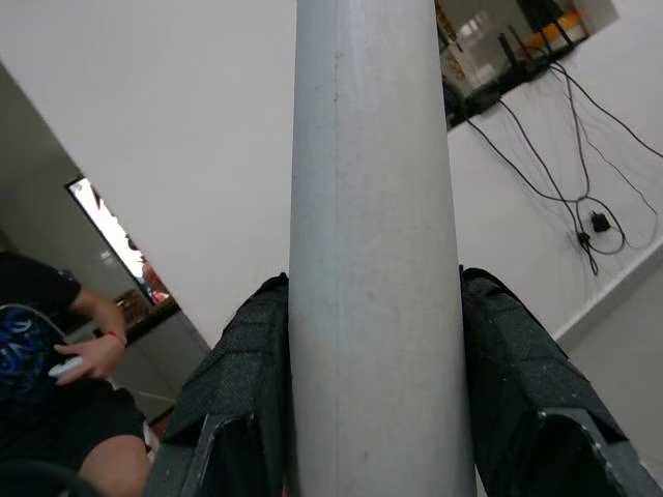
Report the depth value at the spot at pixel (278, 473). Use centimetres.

About 7.0 cm.

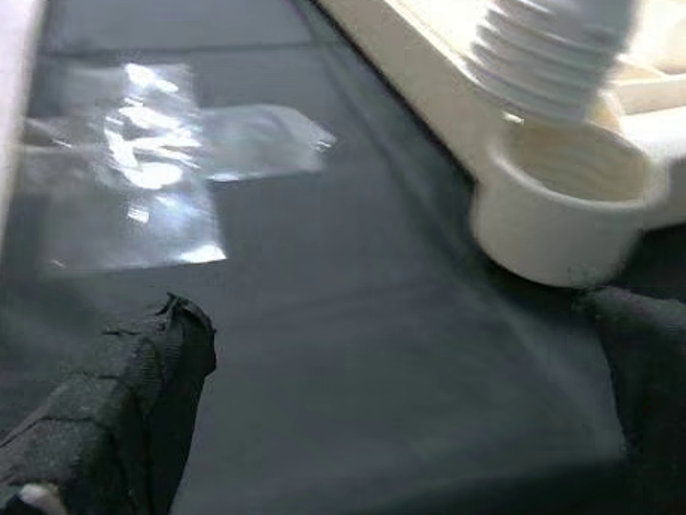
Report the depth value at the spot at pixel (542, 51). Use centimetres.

About 17.9 cm.

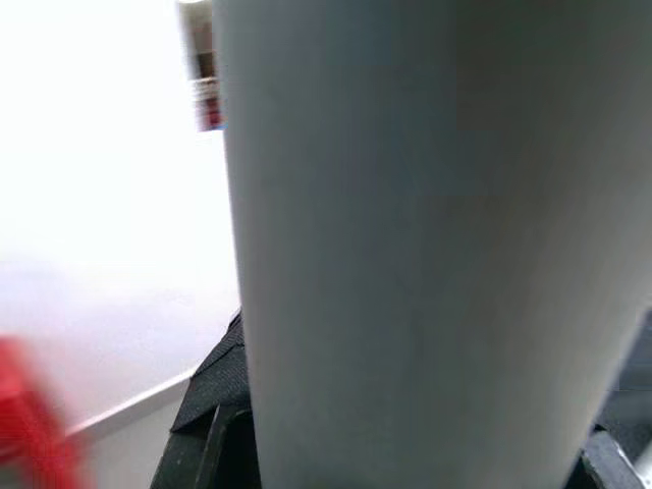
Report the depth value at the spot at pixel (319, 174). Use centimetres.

About 4.3 cm.

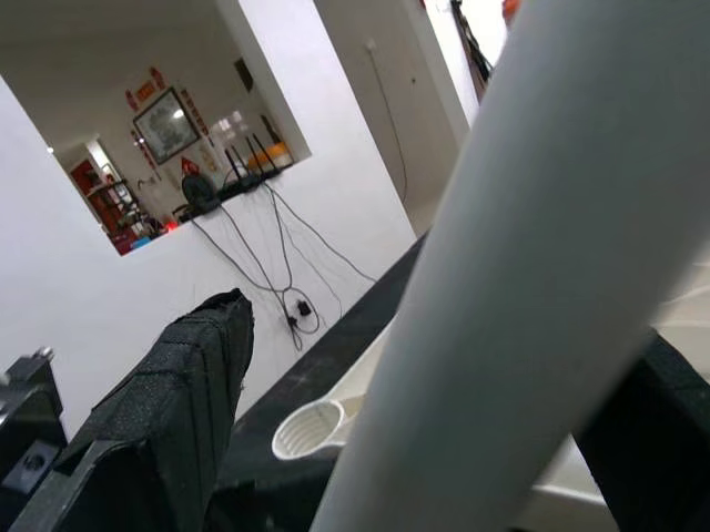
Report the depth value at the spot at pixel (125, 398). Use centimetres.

About 6.6 cm.

